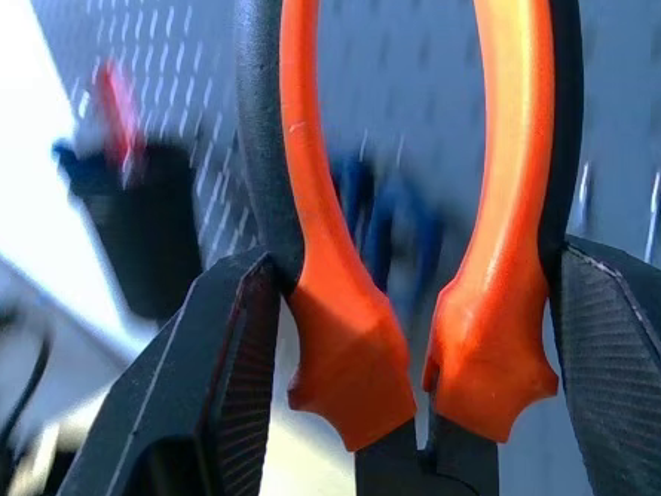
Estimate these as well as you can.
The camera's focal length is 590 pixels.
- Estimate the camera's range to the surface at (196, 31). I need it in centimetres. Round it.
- Somewhere near 37 centimetres.
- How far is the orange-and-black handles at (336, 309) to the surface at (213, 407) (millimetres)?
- Best guess: 30 millimetres.
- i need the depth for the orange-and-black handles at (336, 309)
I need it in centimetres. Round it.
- Around 9 centimetres.
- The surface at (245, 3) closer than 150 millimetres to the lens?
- yes
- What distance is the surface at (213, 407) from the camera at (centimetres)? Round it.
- I'd say 7 centimetres.
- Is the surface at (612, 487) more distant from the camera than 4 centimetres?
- yes
